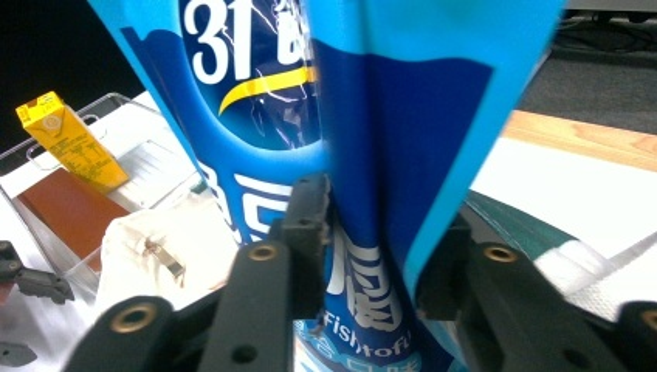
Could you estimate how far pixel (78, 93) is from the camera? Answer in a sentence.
The distance between the lens and pixel (78, 93) is 1023 mm.
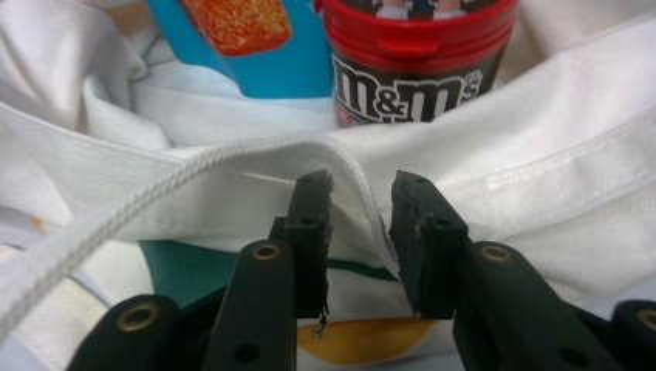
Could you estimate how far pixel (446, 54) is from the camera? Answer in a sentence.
The distance between the lens and pixel (446, 54) is 97 mm.
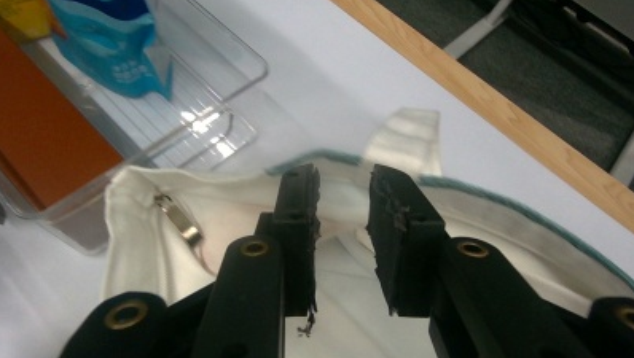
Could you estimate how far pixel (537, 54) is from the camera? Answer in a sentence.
The distance between the lens and pixel (537, 54) is 1524 mm.
